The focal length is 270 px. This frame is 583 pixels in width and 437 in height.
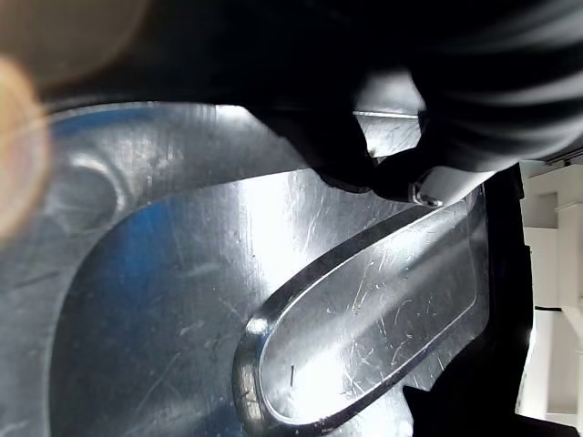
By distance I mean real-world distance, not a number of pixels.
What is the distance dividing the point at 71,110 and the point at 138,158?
0.059 feet

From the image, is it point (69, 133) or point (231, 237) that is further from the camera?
point (231, 237)

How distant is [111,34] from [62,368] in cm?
8.2

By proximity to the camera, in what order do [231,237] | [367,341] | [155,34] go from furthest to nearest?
1. [367,341]
2. [231,237]
3. [155,34]

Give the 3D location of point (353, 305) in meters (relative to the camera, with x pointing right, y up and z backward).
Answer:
(0.026, -0.038, -0.135)

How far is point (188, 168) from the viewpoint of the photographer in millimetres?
89

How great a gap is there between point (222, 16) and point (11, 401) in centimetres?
11.1

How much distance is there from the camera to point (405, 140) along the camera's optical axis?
0.130 m

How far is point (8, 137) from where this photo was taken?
2.26 inches

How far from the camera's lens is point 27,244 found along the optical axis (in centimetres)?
6.7

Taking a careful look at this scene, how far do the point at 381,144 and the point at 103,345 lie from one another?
0.129m

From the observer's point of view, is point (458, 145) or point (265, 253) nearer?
point (458, 145)

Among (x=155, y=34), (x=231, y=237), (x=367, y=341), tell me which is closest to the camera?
(x=155, y=34)

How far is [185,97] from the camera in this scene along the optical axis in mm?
89

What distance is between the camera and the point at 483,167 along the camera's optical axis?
7.5 centimetres

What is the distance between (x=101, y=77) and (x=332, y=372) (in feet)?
0.452

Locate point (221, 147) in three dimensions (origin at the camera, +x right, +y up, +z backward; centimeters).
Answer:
(-2.8, 2.8, -9.7)

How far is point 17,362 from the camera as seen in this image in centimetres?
6.3

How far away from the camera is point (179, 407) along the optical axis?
0.286ft

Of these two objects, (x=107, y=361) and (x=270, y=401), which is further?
(x=270, y=401)

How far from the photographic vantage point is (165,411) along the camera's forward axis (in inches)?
3.30

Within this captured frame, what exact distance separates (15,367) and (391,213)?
0.484 feet

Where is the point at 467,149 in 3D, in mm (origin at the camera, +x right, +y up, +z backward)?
(43, 20, -71)
